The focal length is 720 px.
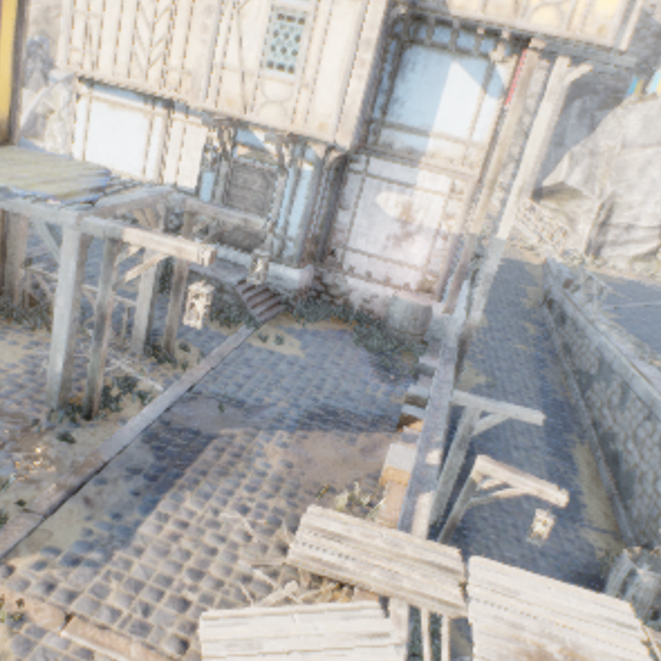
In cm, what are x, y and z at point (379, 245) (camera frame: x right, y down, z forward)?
(109, -202, 1746)

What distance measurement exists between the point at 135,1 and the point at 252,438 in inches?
487

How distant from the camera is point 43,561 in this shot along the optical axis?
7.35 metres

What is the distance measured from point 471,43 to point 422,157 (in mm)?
2518

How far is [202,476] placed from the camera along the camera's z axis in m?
9.69

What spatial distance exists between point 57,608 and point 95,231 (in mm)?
4817

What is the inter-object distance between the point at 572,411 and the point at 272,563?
52.2 ft

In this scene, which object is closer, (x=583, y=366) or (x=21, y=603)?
(x=21, y=603)

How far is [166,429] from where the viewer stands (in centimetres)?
1061

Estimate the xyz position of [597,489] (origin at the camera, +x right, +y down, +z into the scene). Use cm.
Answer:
(670, 410, 1907)

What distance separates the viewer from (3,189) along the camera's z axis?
9321mm

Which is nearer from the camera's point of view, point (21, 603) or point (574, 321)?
point (21, 603)

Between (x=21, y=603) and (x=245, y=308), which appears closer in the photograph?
(x=21, y=603)

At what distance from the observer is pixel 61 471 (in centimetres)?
891

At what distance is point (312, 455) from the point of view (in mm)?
11007

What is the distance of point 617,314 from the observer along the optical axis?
25384mm

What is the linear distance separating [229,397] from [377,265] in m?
6.74

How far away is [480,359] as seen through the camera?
23.6m

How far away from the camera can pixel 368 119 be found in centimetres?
1635

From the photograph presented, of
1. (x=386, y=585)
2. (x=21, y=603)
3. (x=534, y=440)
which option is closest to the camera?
(x=21, y=603)

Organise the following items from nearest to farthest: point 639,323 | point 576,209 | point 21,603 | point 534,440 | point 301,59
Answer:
point 21,603 → point 301,59 → point 534,440 → point 639,323 → point 576,209

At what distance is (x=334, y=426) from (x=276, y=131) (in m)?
7.53

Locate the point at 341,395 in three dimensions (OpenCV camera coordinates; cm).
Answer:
(14, 122, 1342)
